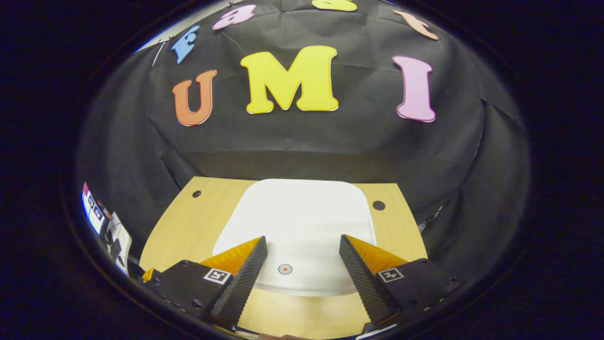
viewer distance to the spot at (291, 104) - 47.8 centimeters
the spot at (217, 199) z-depth - 61.6 centimeters
d_depth(the spot at (286, 154), the spot at (348, 105)) - 15.5 centimeters
more distant: the spot at (364, 256) or the spot at (415, 103) - The spot at (415, 103)
range to the spot at (222, 266) - 8.0 centimeters
distance the spot at (286, 154) to the spot at (222, 266) - 55.6 centimeters
